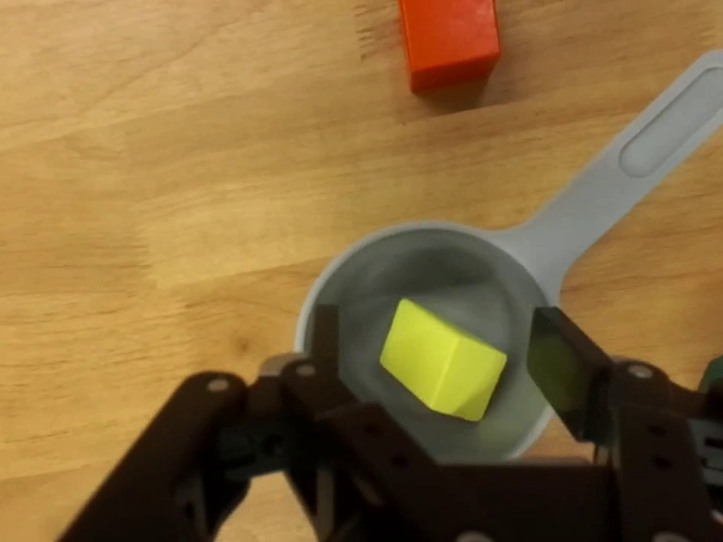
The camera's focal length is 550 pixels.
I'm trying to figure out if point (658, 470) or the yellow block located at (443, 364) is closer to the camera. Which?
Point (658, 470).
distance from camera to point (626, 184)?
171 mm.
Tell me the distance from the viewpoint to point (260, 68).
235 mm.
